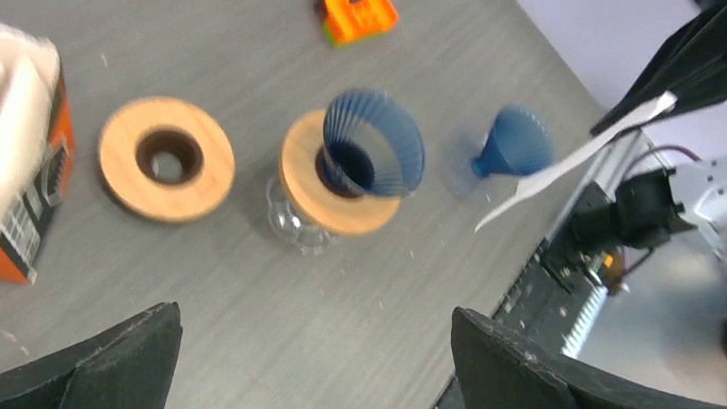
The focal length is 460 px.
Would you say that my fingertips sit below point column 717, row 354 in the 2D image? Nope.
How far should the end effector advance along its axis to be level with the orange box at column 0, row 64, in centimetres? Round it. For the fingertips to be even with the orange box at column 0, row 64, the arm must advance 20cm.
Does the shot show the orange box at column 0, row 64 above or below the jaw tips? The orange box at column 0, row 64 appears above the jaw tips in the shot.
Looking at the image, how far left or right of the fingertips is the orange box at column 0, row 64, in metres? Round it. The horizontal offset in the image from the tool tip to the orange box at column 0, row 64 is 0.20m to the left.
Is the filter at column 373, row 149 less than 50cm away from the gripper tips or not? yep
